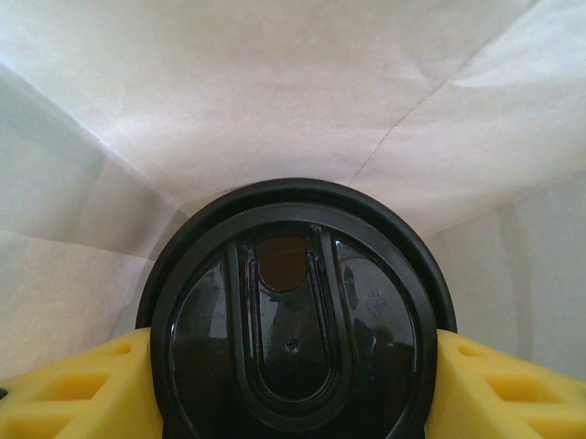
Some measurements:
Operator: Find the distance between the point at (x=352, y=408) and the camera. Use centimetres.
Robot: Estimated at 8.4 centimeters.
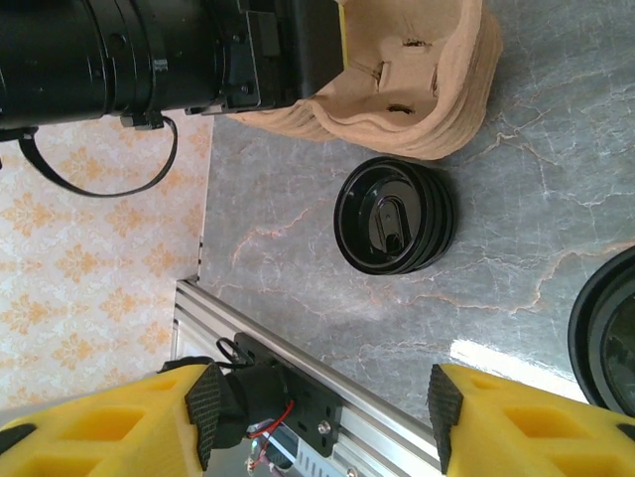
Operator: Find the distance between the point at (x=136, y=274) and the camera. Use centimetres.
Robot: Estimated at 64.1 centimeters.
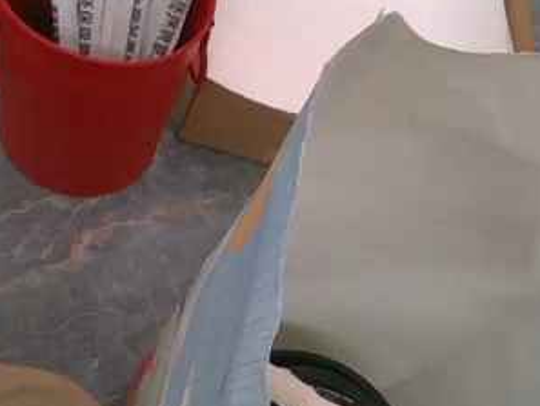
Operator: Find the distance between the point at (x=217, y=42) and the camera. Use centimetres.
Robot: Estimated at 41.0 centimeters.
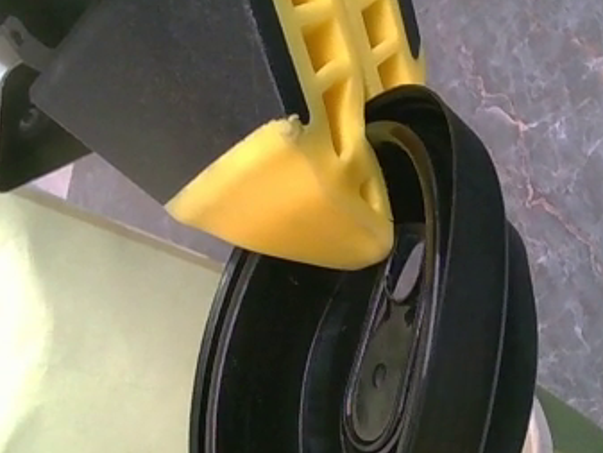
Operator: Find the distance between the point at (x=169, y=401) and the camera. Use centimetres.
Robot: Estimated at 27.3 centimeters.
